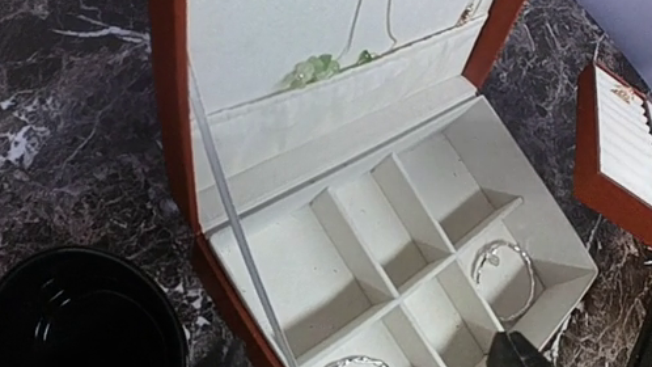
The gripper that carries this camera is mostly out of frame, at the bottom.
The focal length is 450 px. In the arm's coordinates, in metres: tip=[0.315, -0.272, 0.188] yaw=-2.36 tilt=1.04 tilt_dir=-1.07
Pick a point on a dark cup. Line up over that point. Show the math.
Dark cup: at (81, 341)
Where the gripper would land: (258, 365)
Offset right in the picture: about -0.093 m
Offset up in the picture: about 0.000 m
Picture right, in the arm's axes = (cos(yaw), sin(yaw)) = (cos(-2.36), sin(-2.36)) = (-0.710, -0.704)
Picture up, in the arm's axes = (-sin(yaw), cos(yaw)) = (0.704, -0.710)
Move = offset right * picture right + offset up * picture up = -0.093 * (-0.710, -0.704) + 0.000 * (0.704, -0.710) = (0.066, 0.065) m
Target = tip + move = (0.315, -0.272) + (0.066, 0.065) = (0.381, -0.207) m
Distance to move = sqrt(0.066^2 + 0.065^2) = 0.093 m
Already lined up (within 0.02 m)? 0.093 >= 0.02, so no
